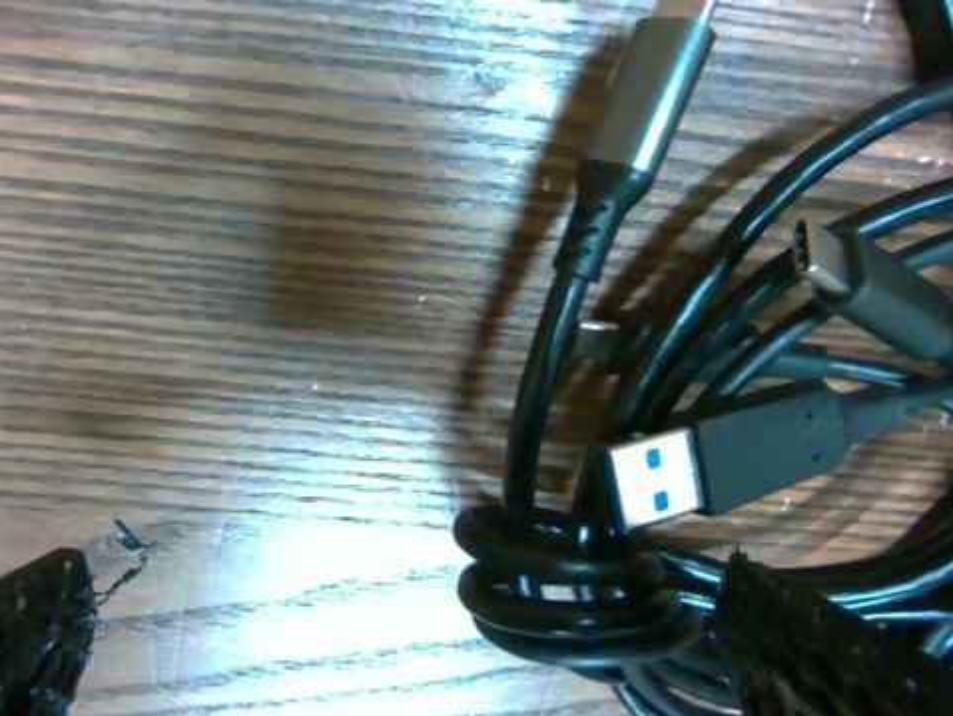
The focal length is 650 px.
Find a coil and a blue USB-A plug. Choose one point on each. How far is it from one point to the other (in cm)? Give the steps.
Coil: at (561, 579), depth ≈ 9.8 cm
Blue USB-A plug: at (662, 477), depth ≈ 8.7 cm
Gap in the image plane ≈ 2.1 cm
Depth gap = 9.8 − 8.7 = 1.1 cm
Total distance = √(gap in the image plane² + depth gap²) = √(2.1² + 1.1²) = 2.4 cm
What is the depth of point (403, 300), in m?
0.114
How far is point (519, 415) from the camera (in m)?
0.097
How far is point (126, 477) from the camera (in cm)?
12.0
